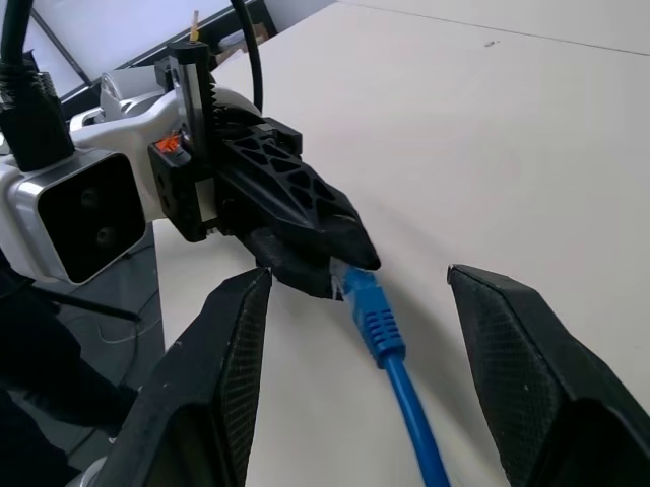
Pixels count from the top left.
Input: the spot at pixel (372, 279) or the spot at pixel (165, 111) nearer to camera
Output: The spot at pixel (372, 279).
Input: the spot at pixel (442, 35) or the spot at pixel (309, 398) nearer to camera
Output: The spot at pixel (309, 398).
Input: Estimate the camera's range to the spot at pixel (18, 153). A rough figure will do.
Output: 133 mm.
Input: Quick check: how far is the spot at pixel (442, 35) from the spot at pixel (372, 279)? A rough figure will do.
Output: 401 mm.
